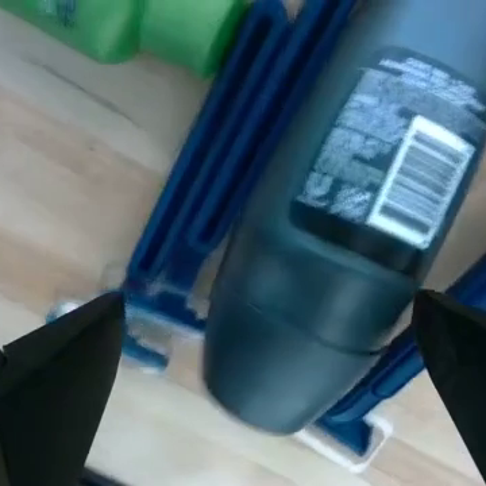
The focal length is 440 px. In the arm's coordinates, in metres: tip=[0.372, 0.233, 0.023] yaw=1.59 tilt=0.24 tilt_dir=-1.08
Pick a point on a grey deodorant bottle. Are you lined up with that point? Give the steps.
Grey deodorant bottle: at (375, 176)
Going straight down, the gripper lands at: (280, 316)
Offset right in the picture ≈ 0.018 m
Offset up in the picture ≈ 0.039 m
Picture right, in the arm's axes = (cos(yaw), sin(yaw)) = (cos(1.59), sin(1.59)) = (-0.019, 1.000)
Picture up, in the arm's axes = (-sin(yaw), cos(yaw)) = (-1.000, -0.019)
Move = offset right × picture right + offset up × picture up = 0.018 × (-0.019, 1.000) + 0.039 × (-1.000, -0.019) = (-0.039, 0.017) m
Target = tip + move = (0.372, 0.233) + (-0.039, 0.017) = (0.333, 0.250) m
Distance to move = √((-0.039)² + 0.017²) = 0.043 m
Lined up (within 0.02 m)? 0.043 ≥ 0.02, so no
